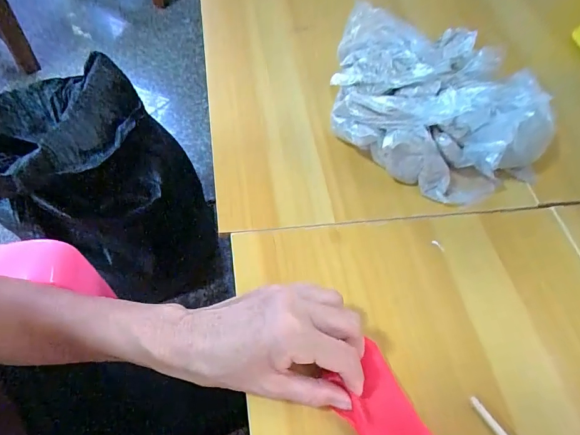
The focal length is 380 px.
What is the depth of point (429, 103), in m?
0.345
